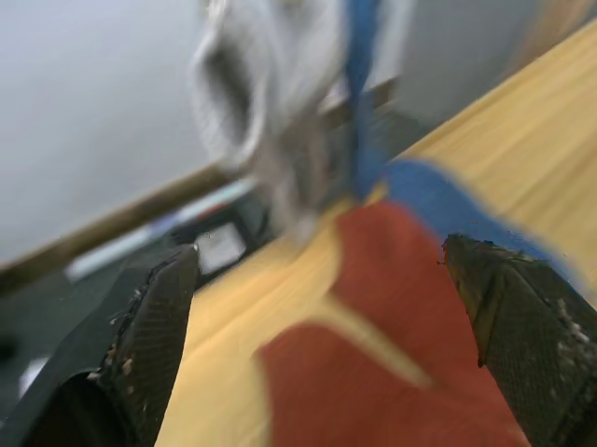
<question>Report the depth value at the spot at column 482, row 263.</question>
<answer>That's 8.4 centimeters.</answer>
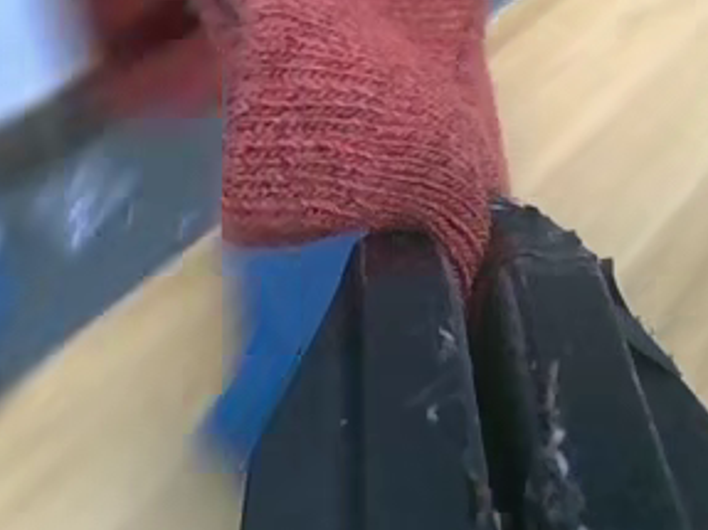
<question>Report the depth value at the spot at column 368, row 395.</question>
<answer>That's 6.7 centimeters.</answer>
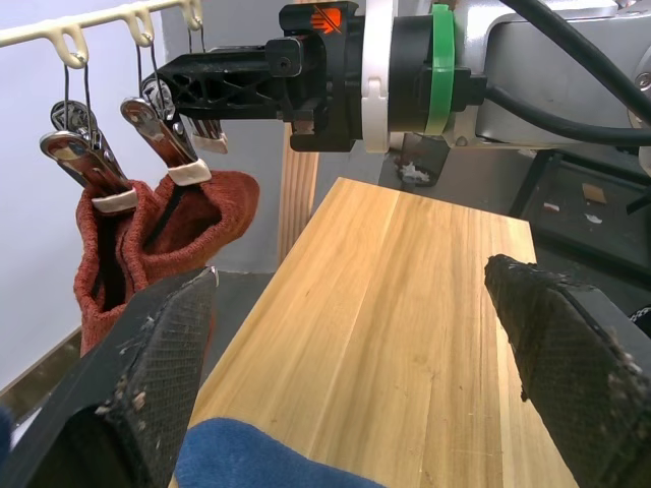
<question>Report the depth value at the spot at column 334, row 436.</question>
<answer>That's 29.8 centimeters.</answer>
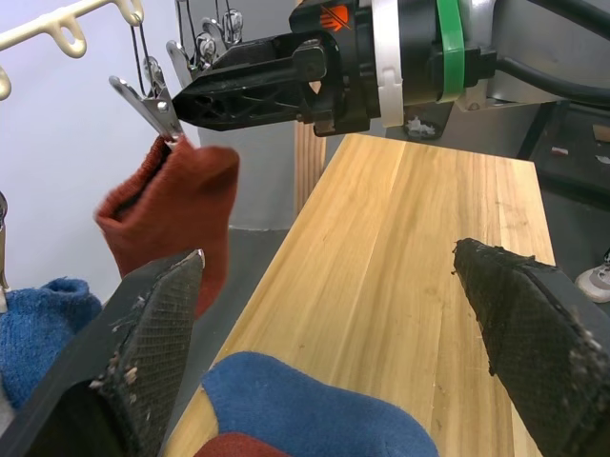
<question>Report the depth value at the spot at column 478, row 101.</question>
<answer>That's 16.8 centimeters.</answer>
